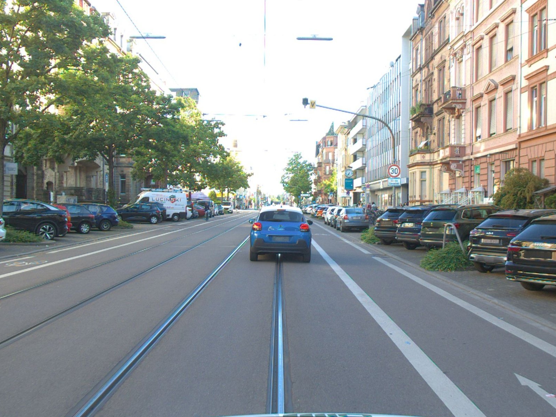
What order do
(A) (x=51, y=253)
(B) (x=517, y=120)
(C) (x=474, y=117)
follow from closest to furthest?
(A) (x=51, y=253) → (B) (x=517, y=120) → (C) (x=474, y=117)

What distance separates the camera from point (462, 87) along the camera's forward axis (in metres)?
38.0

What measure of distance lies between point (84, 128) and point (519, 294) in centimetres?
2856

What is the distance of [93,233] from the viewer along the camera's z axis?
29.7 m

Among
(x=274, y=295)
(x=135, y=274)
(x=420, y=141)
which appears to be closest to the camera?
(x=274, y=295)

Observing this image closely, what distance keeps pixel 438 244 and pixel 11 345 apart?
13.8 m

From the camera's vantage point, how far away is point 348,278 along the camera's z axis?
1218 cm

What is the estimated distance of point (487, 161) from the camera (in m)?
34.1

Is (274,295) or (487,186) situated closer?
(274,295)

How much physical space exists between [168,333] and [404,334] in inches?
114

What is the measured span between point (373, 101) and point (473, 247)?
65.2 metres

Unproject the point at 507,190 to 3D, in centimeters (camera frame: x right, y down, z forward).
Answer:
(1065, -81, 2574)

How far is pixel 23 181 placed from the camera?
40285mm

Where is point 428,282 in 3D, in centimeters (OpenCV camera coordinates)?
(329, 154, 1212)

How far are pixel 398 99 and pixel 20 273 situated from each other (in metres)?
52.2

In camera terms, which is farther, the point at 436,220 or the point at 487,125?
the point at 487,125

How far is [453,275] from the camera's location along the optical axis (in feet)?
43.8

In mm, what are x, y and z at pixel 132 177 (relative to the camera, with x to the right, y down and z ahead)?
(-15462, -3107, 60204)

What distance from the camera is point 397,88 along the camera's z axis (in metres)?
61.3

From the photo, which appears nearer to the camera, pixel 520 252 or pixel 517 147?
pixel 520 252

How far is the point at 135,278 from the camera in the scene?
38.6ft

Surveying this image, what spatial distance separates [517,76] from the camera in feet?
97.8

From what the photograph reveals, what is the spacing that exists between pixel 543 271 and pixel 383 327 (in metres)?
4.07
